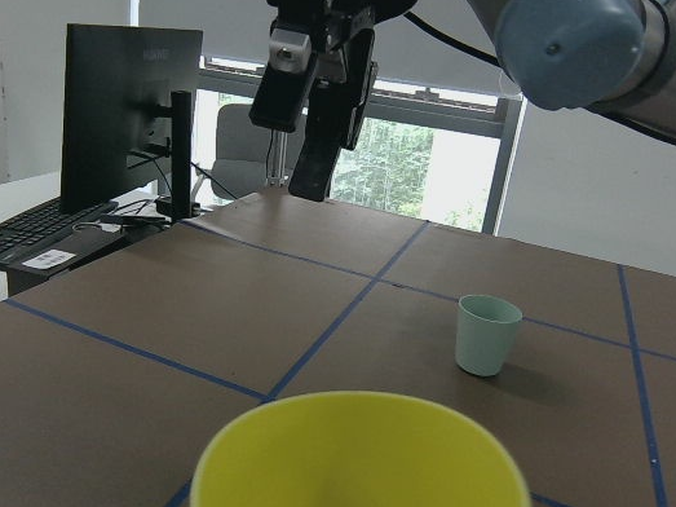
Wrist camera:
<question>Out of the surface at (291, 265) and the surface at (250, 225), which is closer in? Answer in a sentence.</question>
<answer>Looking at the surface at (291, 265) and the surface at (250, 225), the camera sits closer to the surface at (291, 265).</answer>
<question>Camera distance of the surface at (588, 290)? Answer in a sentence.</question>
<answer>The surface at (588, 290) appears at a camera distance of 109.9 centimetres.</answer>
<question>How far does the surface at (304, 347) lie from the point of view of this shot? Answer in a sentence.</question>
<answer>Measured from the camera, the surface at (304, 347) is 77.5 centimetres away.</answer>
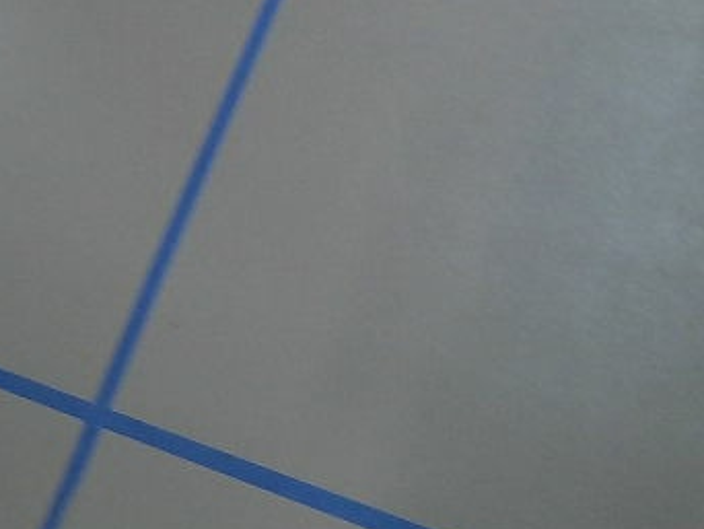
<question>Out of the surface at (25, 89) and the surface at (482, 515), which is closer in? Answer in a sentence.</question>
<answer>Looking at the surface at (25, 89) and the surface at (482, 515), the camera sits closer to the surface at (482, 515).</answer>
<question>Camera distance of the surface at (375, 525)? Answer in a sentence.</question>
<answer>The surface at (375, 525) appears at a camera distance of 43.7 centimetres.</answer>
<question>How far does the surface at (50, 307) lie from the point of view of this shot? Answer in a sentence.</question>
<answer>Measured from the camera, the surface at (50, 307) is 50.4 centimetres away.</answer>
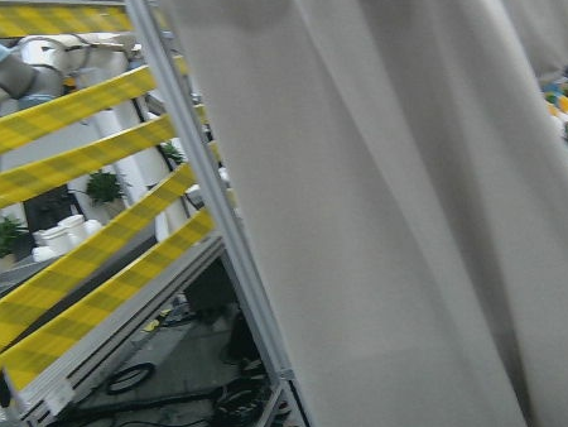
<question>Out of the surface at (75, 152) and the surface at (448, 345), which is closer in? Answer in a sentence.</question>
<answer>Looking at the surface at (75, 152) and the surface at (448, 345), the camera sits closer to the surface at (448, 345).</answer>
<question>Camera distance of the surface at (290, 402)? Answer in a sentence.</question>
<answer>The surface at (290, 402) appears at a camera distance of 107.5 centimetres.</answer>
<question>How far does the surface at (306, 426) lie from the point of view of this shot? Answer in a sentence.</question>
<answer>Measured from the camera, the surface at (306, 426) is 108.2 centimetres away.</answer>
